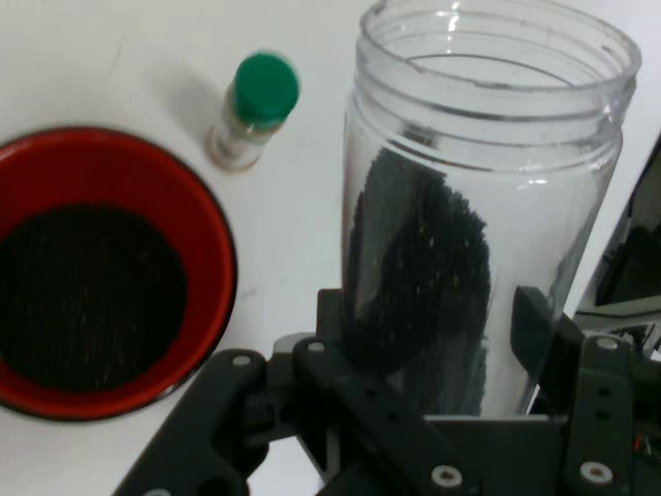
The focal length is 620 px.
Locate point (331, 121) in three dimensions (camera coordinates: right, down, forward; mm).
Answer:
(0, -96, 480)

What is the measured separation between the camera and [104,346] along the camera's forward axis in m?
0.382

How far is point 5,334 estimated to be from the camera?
14.30 inches

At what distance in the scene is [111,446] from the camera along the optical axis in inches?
15.01

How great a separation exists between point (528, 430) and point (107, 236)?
1.089 feet

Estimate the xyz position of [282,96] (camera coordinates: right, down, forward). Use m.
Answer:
(-0.027, -0.084, 0.351)

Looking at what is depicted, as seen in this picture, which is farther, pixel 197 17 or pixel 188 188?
pixel 197 17

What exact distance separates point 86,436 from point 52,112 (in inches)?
8.07

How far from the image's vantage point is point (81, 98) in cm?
41.4

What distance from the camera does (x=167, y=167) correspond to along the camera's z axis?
14.32 inches

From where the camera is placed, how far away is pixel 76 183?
37.8cm

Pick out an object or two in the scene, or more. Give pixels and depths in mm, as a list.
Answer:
- bowl [206, 249]: 372 mm
- dark filling [87, 299]: 384 mm

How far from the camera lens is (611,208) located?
568 millimetres

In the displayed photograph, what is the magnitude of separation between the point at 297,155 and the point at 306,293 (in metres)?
0.104

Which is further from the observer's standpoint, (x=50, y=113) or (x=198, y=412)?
(x=50, y=113)

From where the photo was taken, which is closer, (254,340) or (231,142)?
(231,142)

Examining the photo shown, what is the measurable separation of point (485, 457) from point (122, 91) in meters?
0.385

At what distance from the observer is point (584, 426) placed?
0.357ft
